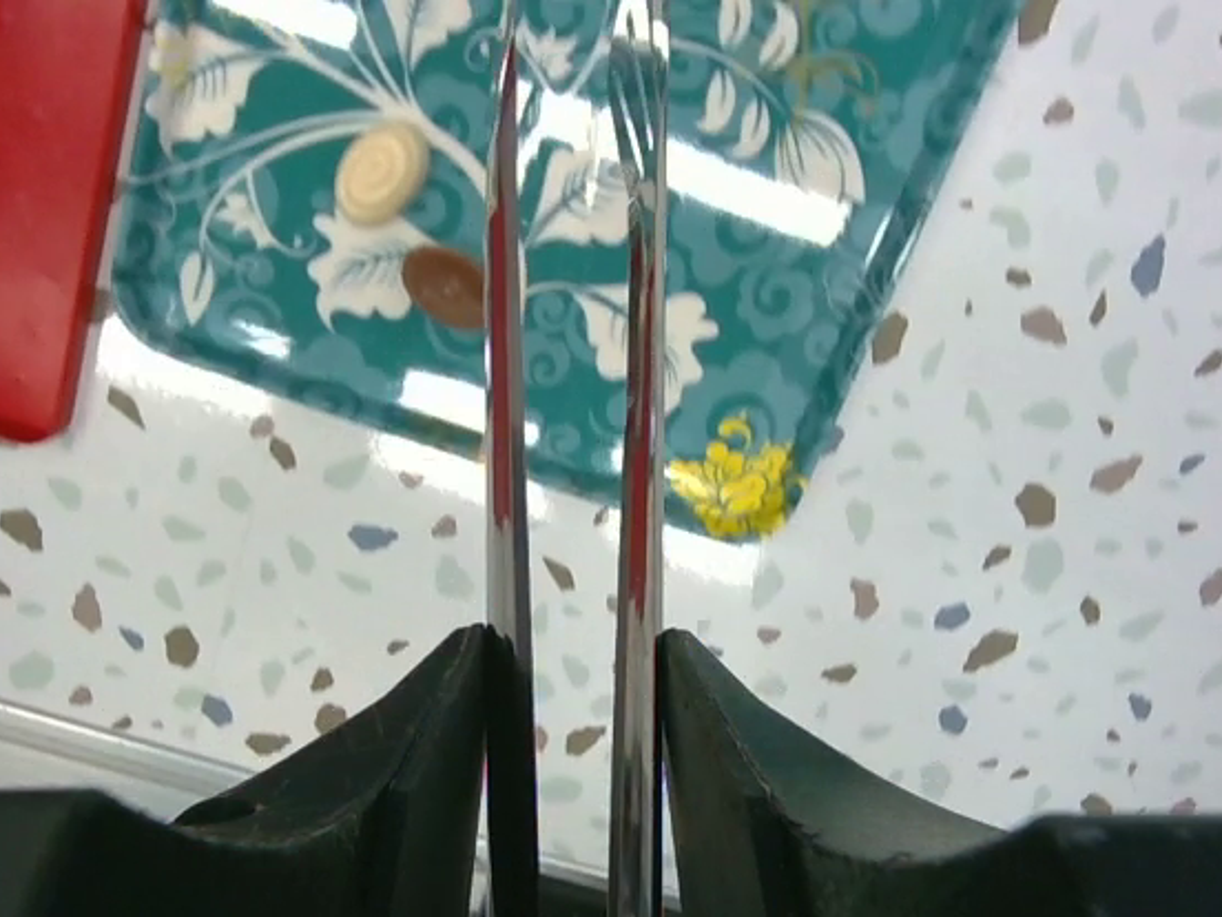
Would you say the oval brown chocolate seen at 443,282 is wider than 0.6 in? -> Yes
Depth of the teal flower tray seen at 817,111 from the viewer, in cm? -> 30.7 cm
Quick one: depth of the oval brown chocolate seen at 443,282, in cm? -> 30.3 cm
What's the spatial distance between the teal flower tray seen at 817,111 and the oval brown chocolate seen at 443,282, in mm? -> 146 mm
